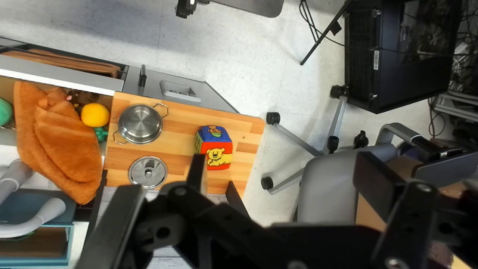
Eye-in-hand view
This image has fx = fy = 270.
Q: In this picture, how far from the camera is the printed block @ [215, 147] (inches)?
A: Roughly 24.6 in from the viewpoint.
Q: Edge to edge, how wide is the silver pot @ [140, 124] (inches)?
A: It's about 3.8 in across.
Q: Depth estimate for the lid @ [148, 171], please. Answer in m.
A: Maybe 0.709 m.
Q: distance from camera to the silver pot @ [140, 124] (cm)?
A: 62.9 cm.
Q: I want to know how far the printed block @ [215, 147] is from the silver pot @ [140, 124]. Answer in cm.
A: About 17.9 cm apart.
